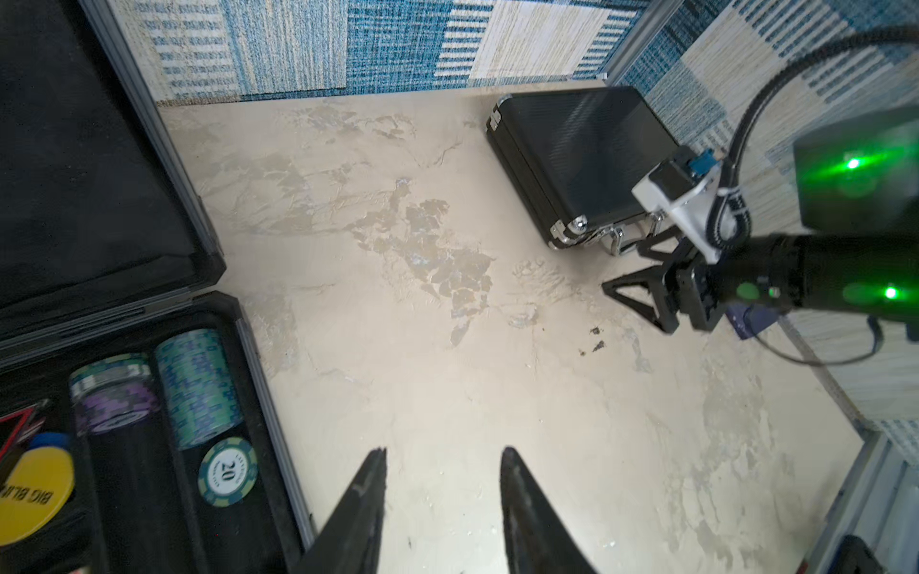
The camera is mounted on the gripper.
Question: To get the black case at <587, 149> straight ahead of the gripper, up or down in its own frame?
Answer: Up.

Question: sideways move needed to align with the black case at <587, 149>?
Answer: Right by 0.194 metres.

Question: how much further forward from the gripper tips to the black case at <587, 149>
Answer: 0.402 metres.

